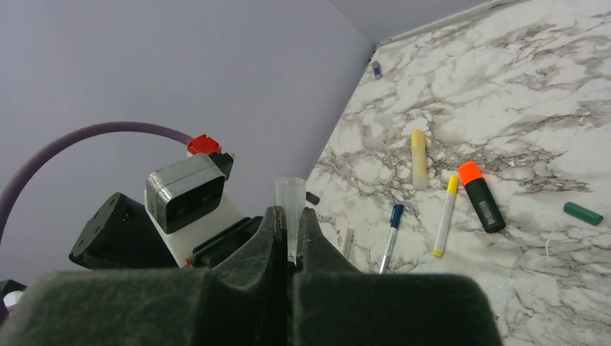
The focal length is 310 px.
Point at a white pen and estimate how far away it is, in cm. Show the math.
Position in the image: (452, 184)
Endpoints: (437, 257), (455, 175)
Apparent size = sqrt((455 - 437)^2 + (257 - 175)^2) = 84 px
Physical size ≈ 12.3 cm
Depth = focal length * physical size / apparent size = 310 * 12.3 / 84 = 45.4 cm
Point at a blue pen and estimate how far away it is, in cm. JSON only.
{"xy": [398, 209], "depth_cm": 51.0}
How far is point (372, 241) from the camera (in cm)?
52.8
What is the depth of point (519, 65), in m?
0.474
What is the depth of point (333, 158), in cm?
74.4
